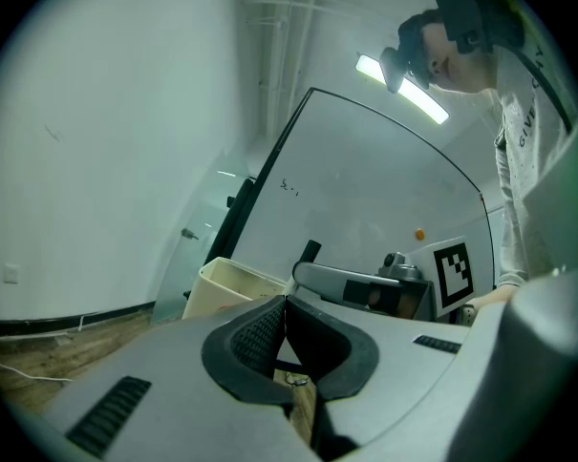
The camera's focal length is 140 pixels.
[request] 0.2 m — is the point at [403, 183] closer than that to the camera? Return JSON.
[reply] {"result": false}
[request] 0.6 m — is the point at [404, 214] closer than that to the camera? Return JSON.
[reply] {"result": true}
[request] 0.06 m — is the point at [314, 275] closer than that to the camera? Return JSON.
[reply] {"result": false}
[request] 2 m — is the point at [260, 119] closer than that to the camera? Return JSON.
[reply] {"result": false}
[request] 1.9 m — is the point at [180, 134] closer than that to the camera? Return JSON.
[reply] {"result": true}
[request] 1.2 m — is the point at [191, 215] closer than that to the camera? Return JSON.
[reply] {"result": false}
